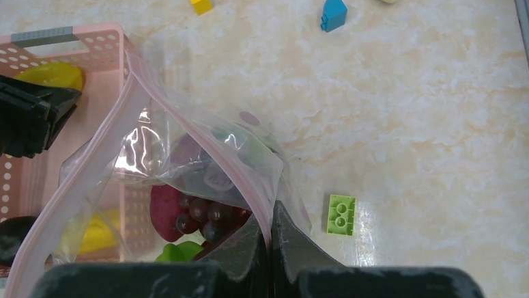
The side of the gripper that the basket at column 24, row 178 is on is the left.
The gap between the jaw tips and the green block at column 341, row 203 is about 228 mm.
In the gripper's forward direction, the gap from the tips to the basket measures 173 mm.
